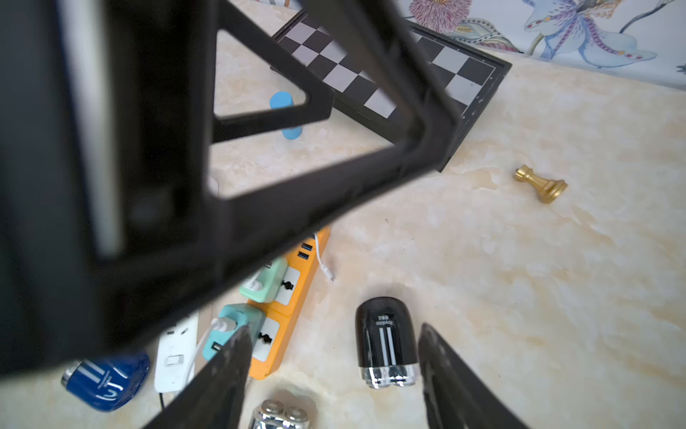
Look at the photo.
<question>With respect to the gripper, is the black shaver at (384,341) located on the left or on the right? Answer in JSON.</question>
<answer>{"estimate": "right"}</answer>
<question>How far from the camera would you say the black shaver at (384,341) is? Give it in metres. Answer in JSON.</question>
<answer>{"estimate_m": 0.221}</answer>
